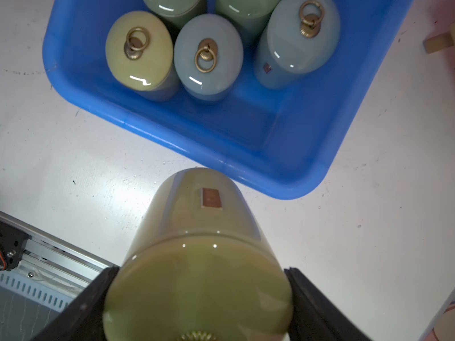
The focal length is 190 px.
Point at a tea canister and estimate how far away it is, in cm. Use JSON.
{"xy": [139, 43], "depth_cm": 21.0}
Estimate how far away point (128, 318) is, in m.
0.069
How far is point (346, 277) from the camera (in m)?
0.353
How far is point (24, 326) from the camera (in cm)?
37.7
